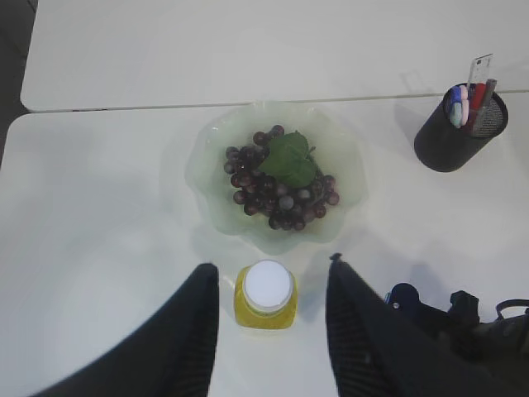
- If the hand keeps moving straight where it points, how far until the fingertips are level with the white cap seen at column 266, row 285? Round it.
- 17 cm
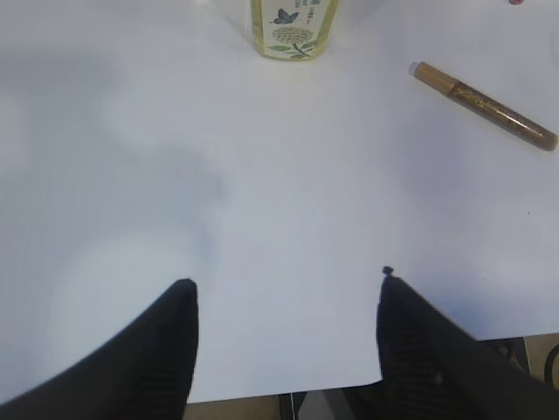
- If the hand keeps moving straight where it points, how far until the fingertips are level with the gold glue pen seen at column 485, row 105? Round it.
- 25 cm
